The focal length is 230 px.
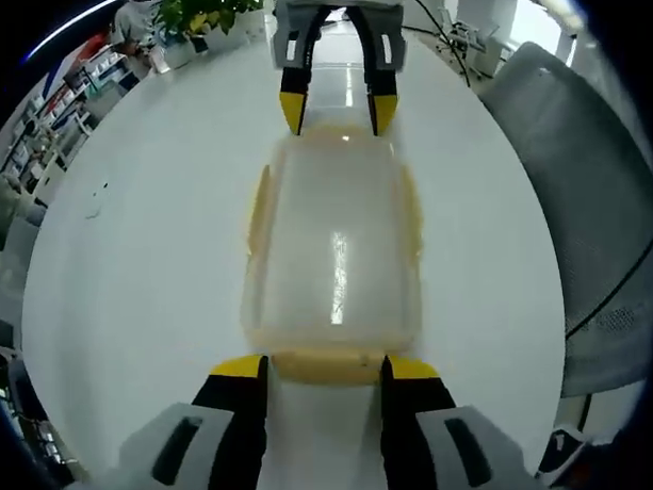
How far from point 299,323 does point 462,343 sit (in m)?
0.109

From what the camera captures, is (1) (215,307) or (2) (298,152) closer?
(1) (215,307)

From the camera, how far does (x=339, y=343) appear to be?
124 millimetres

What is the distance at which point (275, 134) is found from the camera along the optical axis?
0.209m

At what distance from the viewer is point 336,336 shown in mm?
129

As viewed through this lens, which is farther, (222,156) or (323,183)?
(222,156)

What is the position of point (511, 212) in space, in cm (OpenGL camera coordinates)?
(17.3, 3.2, -15.6)

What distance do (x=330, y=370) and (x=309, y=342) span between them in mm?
24

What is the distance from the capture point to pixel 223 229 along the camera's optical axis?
0.547 feet

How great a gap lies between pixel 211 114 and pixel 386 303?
320mm

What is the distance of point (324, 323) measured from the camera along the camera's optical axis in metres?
0.132

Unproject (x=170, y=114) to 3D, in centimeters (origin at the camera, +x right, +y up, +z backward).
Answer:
(-28.0, 23.9, -28.4)

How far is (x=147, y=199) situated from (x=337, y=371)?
25.9cm

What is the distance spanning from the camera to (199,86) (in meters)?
0.321

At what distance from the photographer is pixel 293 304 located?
139 millimetres

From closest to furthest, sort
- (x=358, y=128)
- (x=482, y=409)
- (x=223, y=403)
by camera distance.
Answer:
1. (x=223, y=403)
2. (x=482, y=409)
3. (x=358, y=128)

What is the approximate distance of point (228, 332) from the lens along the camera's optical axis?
0.134 meters
